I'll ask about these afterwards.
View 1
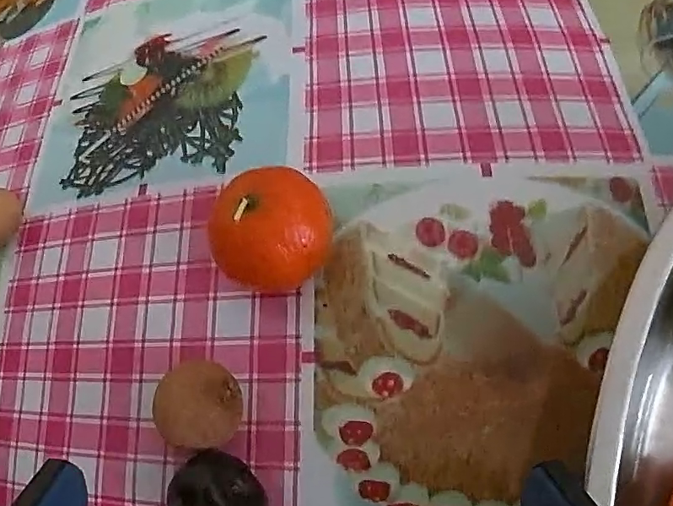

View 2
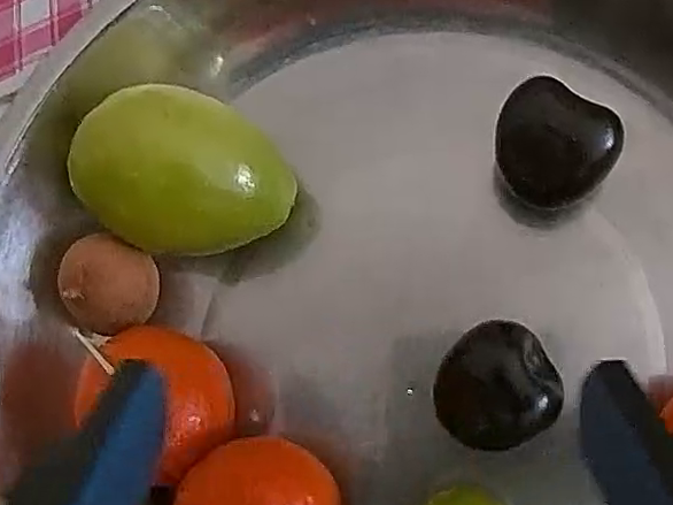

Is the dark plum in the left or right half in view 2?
right

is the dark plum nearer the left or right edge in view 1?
left

